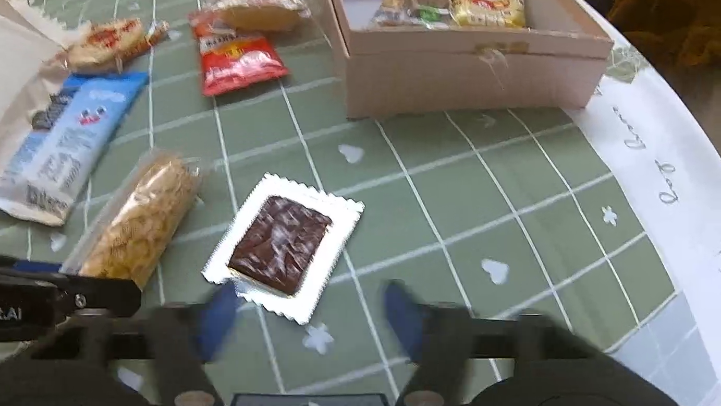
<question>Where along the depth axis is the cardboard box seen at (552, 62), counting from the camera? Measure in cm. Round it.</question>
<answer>21</answer>
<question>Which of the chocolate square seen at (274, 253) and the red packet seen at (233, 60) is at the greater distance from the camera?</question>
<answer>red packet</answer>
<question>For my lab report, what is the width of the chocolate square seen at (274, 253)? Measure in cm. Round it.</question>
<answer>4</answer>
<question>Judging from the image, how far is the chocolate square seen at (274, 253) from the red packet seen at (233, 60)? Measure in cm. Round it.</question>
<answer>16</answer>
